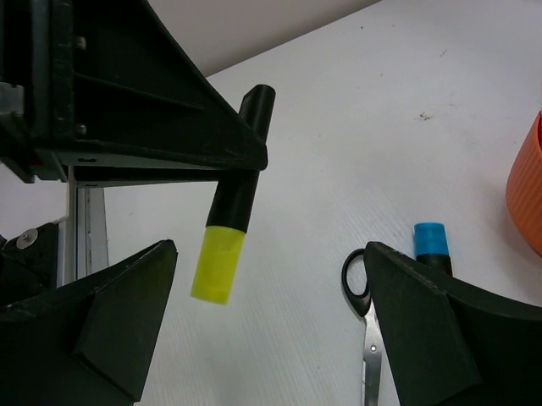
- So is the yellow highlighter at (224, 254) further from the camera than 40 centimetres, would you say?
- no
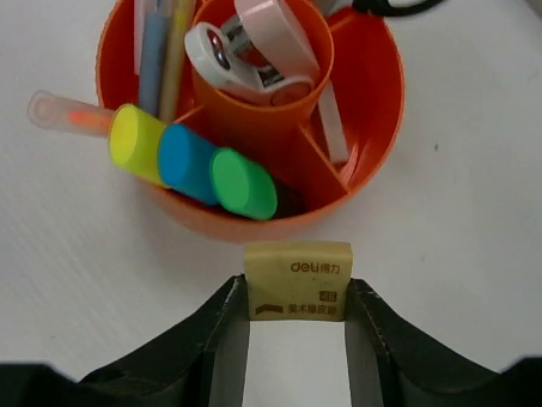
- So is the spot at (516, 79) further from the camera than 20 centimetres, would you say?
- yes
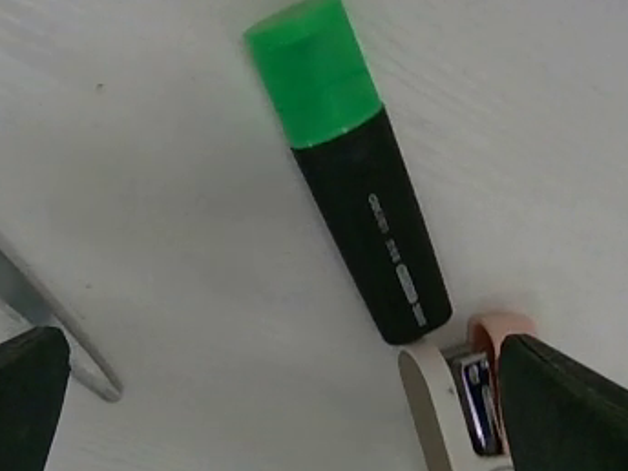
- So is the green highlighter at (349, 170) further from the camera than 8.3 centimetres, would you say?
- yes
